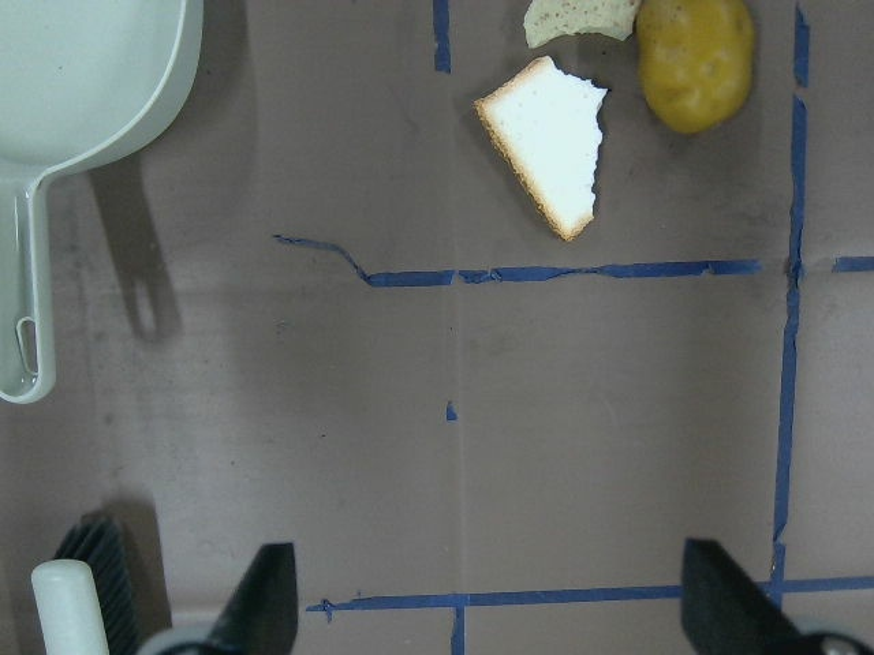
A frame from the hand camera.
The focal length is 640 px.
Prompt: The pale green dustpan @ (96,71) is on the left or the right of the end effector?
[a] right [b] left
Response: b

Prompt: Estimate how much forward motion is left before the fingertips draw level with the pale green dustpan @ (96,71).
[a] 52 centimeters [b] 27 centimeters
Response: b

Prompt: What vertical correction in the tool frame aligns the tool tip with the pale green dustpan @ (96,71)?
[a] up: 20 centimeters [b] down: 20 centimeters
Response: a

Prompt: Report fingertip-to-handle @ (25,273) range.
[a] 19 centimeters [b] 33 centimeters
Response: b

